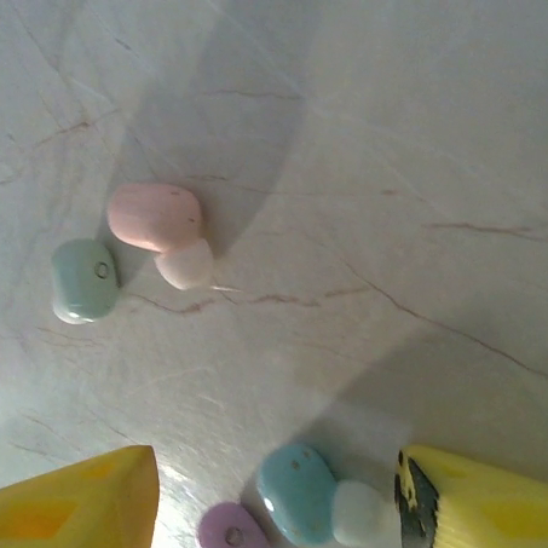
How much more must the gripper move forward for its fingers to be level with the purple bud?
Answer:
That'd be 0.4 inches.
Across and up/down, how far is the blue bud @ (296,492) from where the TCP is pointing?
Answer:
Roughly 0.2 inches to the right and 0.4 inches down.
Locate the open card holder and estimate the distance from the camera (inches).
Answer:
I don't see the open card holder anywhere in the frame.
